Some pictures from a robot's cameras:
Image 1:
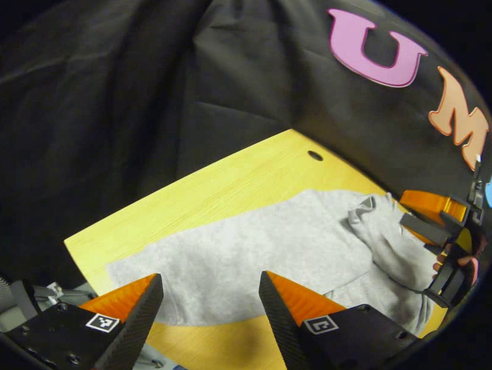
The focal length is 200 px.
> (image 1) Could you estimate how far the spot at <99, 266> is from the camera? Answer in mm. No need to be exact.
166 millimetres
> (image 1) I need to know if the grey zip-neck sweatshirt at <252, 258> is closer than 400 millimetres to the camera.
Yes
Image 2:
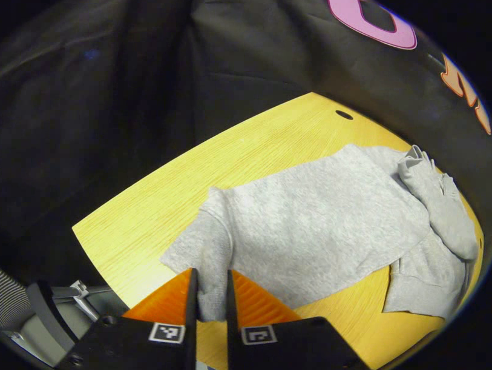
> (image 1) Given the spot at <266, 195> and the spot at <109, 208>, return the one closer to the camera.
The spot at <266, 195>
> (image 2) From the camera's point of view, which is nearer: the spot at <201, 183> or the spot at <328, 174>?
The spot at <201, 183>
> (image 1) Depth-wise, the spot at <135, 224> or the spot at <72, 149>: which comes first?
The spot at <135, 224>
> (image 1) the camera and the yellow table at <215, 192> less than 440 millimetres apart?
Yes
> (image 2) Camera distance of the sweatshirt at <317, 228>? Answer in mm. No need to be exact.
195 millimetres
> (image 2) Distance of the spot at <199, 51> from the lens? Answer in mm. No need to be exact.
496 millimetres
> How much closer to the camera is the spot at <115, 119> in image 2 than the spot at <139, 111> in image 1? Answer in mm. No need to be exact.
91 millimetres
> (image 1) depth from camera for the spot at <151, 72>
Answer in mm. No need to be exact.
453 millimetres
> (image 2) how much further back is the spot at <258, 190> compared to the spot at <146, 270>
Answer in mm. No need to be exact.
81 millimetres
